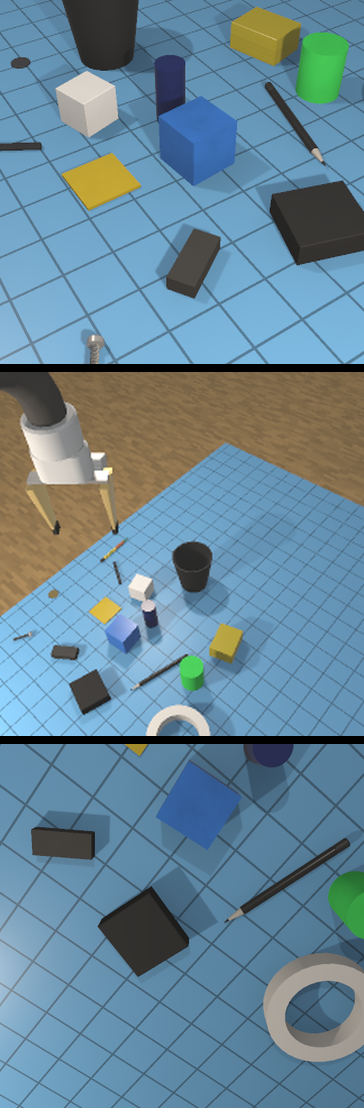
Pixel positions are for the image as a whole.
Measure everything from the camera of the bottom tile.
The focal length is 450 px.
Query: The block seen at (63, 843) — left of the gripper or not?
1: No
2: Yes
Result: 2
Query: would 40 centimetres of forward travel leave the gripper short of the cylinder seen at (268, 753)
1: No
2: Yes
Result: 1
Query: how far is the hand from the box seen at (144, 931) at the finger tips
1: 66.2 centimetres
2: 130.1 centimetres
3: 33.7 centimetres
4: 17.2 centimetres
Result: 3
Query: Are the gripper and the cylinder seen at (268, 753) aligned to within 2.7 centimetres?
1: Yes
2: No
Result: 2
